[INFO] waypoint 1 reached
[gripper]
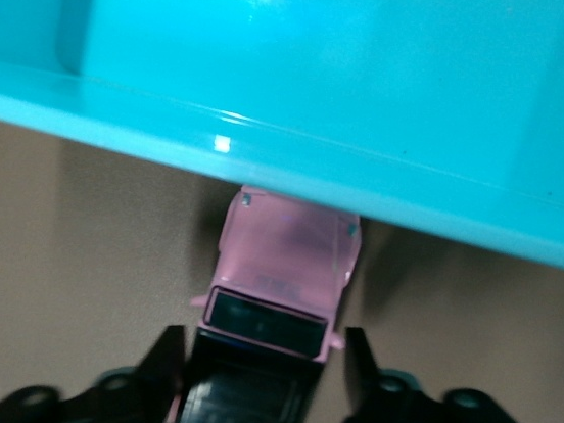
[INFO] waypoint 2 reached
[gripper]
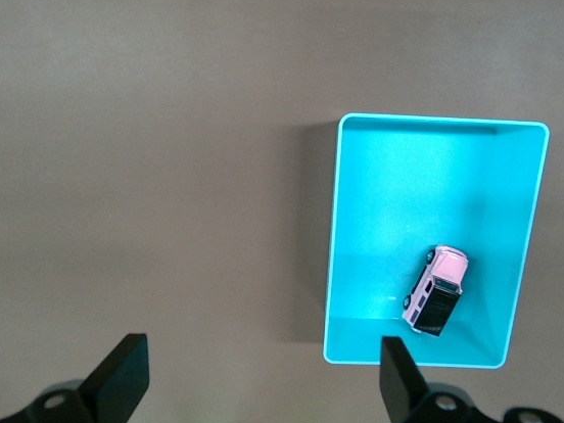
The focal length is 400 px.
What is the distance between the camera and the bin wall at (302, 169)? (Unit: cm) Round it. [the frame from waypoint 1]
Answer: 9 cm
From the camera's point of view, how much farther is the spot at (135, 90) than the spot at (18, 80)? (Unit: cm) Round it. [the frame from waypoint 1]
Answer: 5 cm
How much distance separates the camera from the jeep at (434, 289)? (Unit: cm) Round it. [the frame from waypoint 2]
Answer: 51 cm
